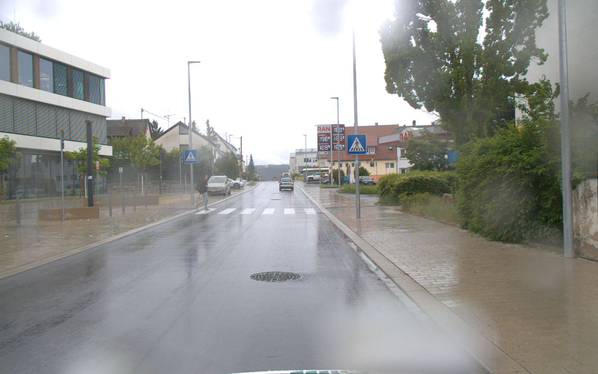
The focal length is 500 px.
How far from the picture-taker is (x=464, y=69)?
19426 millimetres

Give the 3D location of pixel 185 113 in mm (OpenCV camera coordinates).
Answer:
(-6842, -3845, 29017)

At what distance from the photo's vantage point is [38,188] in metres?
47.2

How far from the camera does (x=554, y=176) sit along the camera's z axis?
1000 cm

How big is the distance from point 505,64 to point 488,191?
11.1m

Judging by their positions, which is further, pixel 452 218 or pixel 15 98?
pixel 15 98

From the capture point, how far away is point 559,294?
6247 mm

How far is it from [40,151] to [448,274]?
48328 millimetres

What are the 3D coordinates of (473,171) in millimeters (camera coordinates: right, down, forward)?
(4340, -304, 12831)

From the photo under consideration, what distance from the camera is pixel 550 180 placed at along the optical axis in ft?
32.8

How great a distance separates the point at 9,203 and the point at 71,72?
2387cm

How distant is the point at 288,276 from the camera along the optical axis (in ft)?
25.9

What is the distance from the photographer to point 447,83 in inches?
826

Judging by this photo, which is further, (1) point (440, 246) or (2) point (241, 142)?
(2) point (241, 142)

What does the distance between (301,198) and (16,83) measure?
36595mm

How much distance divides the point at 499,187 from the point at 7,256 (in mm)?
10622

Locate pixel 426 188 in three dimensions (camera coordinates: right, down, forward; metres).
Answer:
(6.40, 0.23, 26.27)

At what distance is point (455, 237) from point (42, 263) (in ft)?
28.9

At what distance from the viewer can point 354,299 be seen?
1949 cm

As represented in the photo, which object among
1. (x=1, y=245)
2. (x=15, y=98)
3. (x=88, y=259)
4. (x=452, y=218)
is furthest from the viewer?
(x=15, y=98)

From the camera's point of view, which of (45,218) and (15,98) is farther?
(15,98)

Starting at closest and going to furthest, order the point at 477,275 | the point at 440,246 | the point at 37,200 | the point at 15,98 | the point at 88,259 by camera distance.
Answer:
1. the point at 477,275
2. the point at 88,259
3. the point at 440,246
4. the point at 37,200
5. the point at 15,98

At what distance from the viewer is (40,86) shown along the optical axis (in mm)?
47343
